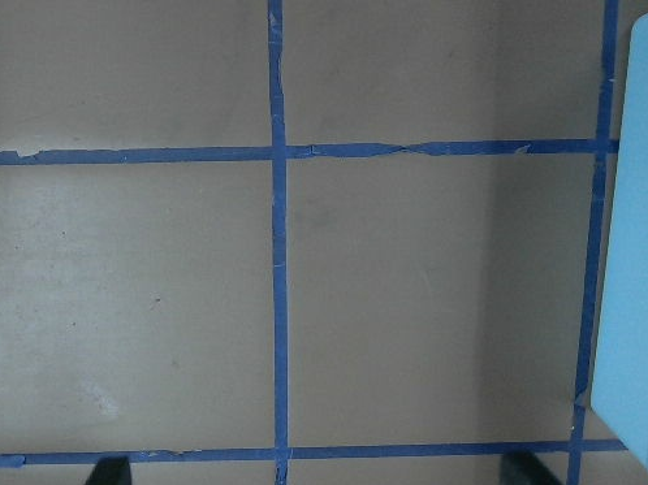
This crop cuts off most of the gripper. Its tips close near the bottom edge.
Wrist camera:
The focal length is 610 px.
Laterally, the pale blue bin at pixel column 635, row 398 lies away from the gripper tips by 24 centimetres to the right.
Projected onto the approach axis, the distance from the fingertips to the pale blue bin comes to 25 centimetres.
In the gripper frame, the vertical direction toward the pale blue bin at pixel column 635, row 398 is down.
